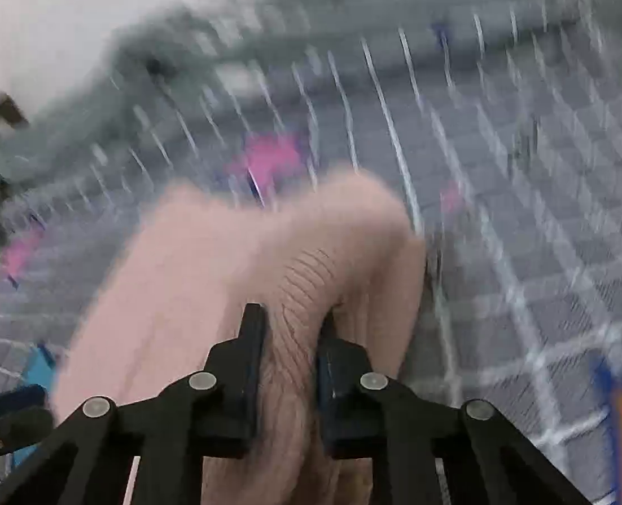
Query: Relative to the camera, is point 86,419 farther off than point 14,122? Return a boolean.
Result: false
Query: If you stretched a string from point 86,419 straight to point 10,156, how long would it be?
Result: About 74.8 cm apart.
Query: depth check: point 236,45 vs point 130,451, which is farther
Result: Farther: point 236,45
Query: Point 262,413 further away than point 10,156? Return a boolean.
Result: false
Query: Determine whether point 118,70 is located at a distance greater than 90 cm from the camera. Return a boolean.
Result: false
